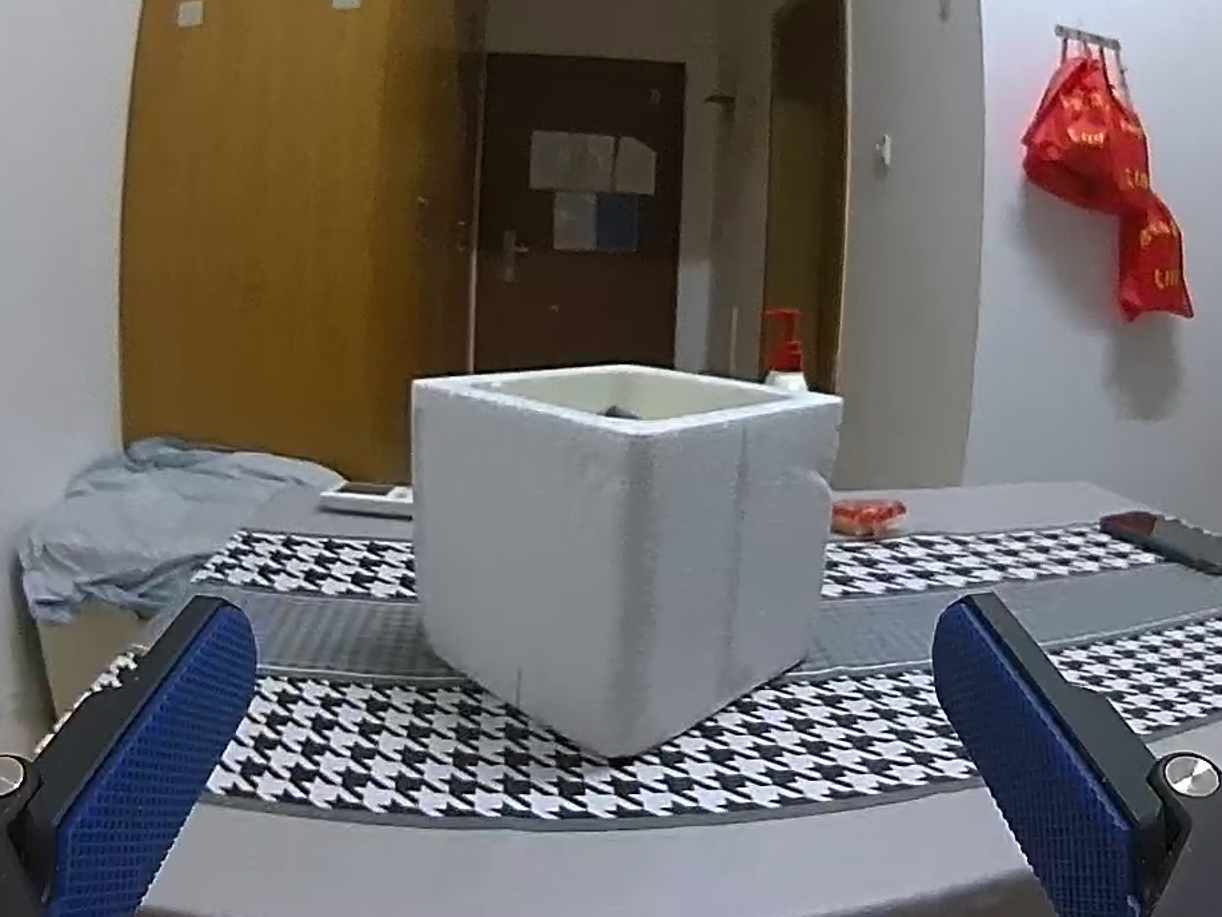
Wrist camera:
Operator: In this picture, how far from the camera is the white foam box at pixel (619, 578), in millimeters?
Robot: 339 mm.
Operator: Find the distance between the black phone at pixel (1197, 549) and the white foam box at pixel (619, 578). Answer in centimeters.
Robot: 60 cm.
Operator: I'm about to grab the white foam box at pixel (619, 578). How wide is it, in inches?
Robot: 9 in.
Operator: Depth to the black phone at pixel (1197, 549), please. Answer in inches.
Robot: 23 in.
